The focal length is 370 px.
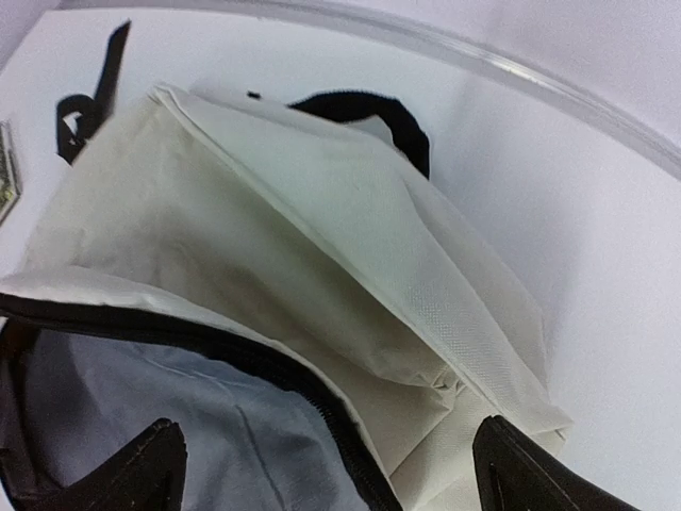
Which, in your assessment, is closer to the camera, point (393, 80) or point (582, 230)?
point (582, 230)

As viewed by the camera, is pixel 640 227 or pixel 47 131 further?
pixel 47 131

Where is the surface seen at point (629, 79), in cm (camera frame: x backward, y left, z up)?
(-19.8, -23.2, 13.9)

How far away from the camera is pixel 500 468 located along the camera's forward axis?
0.079 meters

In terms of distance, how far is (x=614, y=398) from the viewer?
17.3 centimetres

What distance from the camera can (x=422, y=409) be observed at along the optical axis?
0.179 m

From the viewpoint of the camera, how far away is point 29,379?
0.717 feet

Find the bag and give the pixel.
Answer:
(299, 235)

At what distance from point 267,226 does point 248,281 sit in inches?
1.32

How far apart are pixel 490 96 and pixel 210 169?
0.646 feet

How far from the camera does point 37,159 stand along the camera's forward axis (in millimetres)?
279

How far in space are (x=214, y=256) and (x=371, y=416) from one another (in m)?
0.128

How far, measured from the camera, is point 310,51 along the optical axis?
0.254 meters

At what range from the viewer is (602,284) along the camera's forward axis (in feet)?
0.622

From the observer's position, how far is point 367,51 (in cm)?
24.8

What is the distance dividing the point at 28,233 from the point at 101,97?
14.7cm

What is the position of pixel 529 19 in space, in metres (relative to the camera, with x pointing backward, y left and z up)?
(-0.212, -0.150, 0.181)

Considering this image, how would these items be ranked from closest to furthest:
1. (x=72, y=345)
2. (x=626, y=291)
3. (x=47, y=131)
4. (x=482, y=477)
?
1. (x=482, y=477)
2. (x=626, y=291)
3. (x=72, y=345)
4. (x=47, y=131)
